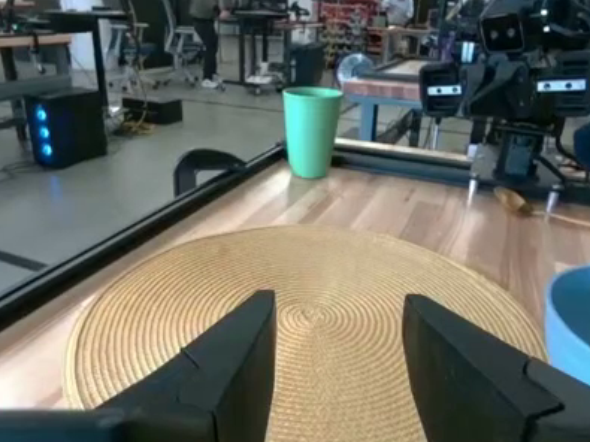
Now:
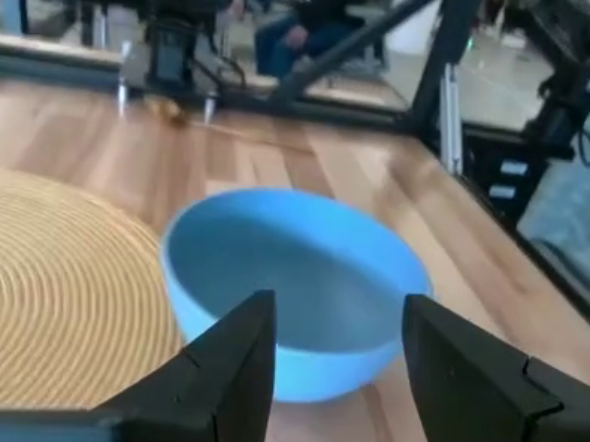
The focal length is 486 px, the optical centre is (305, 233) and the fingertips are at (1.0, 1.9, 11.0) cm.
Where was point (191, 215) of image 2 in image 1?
[562, 282]
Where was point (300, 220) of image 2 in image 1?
out of view
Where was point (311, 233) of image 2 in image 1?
out of view
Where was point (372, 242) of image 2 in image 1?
out of view
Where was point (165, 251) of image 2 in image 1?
[548, 306]
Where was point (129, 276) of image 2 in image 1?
[494, 327]
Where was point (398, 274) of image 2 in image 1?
out of view
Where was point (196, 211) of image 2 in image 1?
[566, 279]
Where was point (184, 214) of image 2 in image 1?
[556, 280]
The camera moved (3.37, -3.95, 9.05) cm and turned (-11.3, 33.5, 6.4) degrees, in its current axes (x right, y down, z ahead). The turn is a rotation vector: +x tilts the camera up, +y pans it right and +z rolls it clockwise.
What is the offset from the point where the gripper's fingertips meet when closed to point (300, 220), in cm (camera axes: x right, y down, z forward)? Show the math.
Match in image 1: out of view, so can't triangulate
Depth: about 33.6 cm
Right of the camera = (x - centre x) * depth / focal length = (300 - 305) * 33.6 / 486 = -0.3 cm
Down from the camera = (y - centre y) * depth / focal length = (220 - 233) * 33.6 / 486 = -0.9 cm
From the fingertips = (right, down, depth) - fingertips = (-0.3, -0.9, 33.6) - (1.0, 1.9, 11.0) = (-1.3, -2.8, 22.6) cm
Is that point where the fingertips would close? no
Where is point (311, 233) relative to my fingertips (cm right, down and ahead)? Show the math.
Match in image 1: out of view, so can't triangulate
Depth: about 33.7 cm
Right of the camera = (x - centre x) * depth / focal length = (311 - 305) * 33.7 / 486 = 0.4 cm
Down from the camera = (y - centre y) * depth / focal length = (233 - 233) * 33.7 / 486 = 0.0 cm
From the fingertips = (right, down, depth) - fingertips = (0.4, 0.0, 33.7) - (1.0, 1.9, 11.0) = (-0.6, -1.9, 22.7) cm
Is that point where the fingertips would close? no
